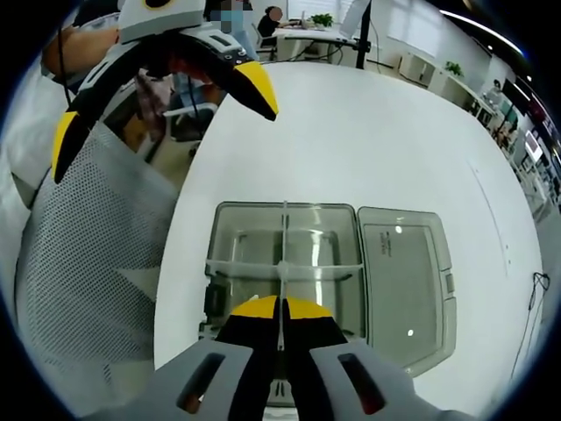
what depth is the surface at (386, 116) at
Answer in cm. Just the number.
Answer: 30.4
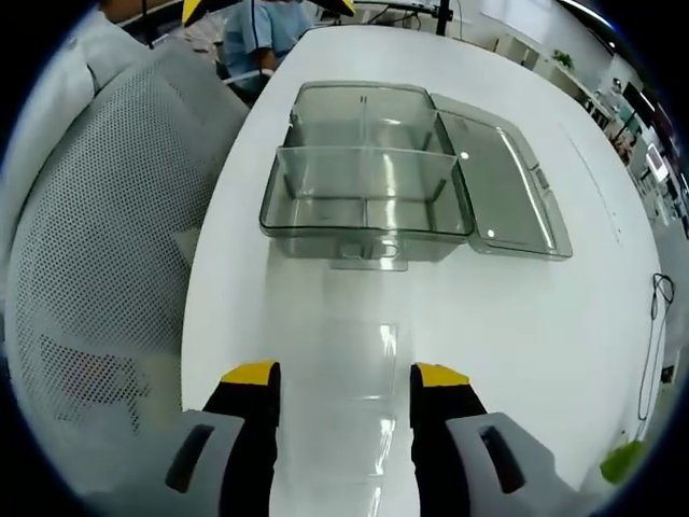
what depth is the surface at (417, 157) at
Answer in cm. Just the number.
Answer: 12.3
